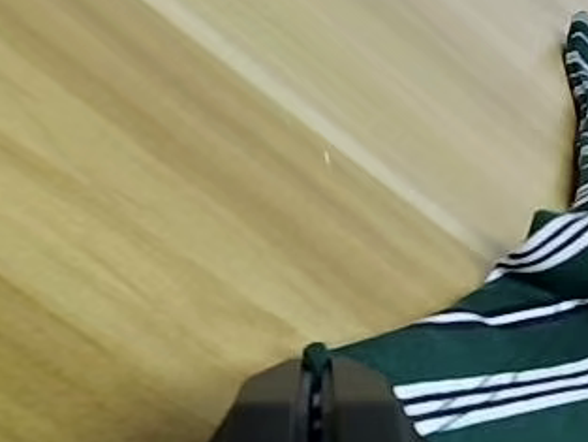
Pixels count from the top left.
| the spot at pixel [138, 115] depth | 13 cm |
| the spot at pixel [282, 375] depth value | 9 cm |
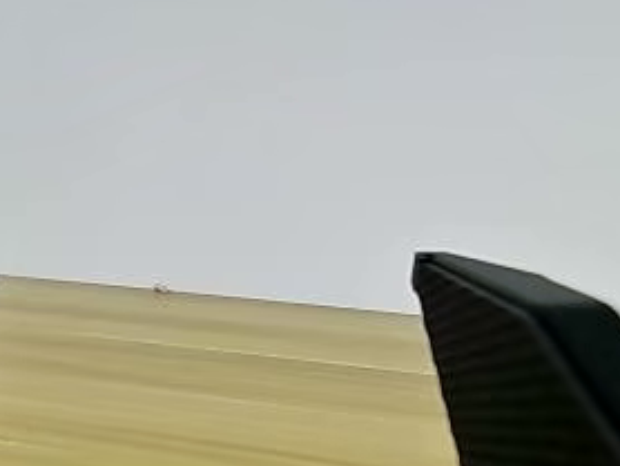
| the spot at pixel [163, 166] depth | 69 cm |
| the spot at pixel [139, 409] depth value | 41 cm |
